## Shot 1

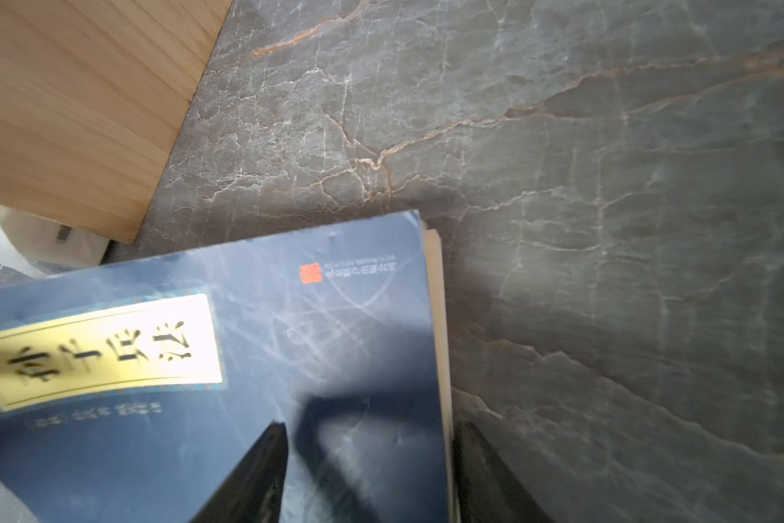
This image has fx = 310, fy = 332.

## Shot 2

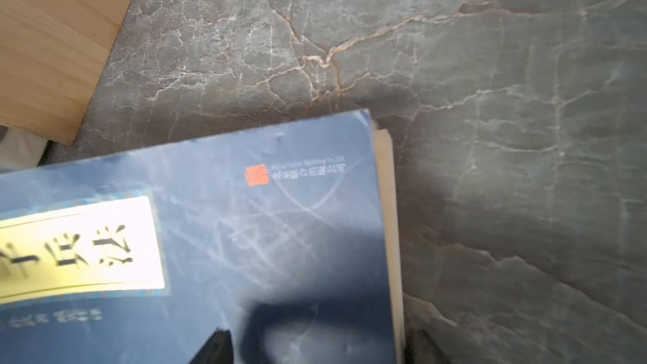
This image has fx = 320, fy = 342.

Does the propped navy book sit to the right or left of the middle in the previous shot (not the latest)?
left
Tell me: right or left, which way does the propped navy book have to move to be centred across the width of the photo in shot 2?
right
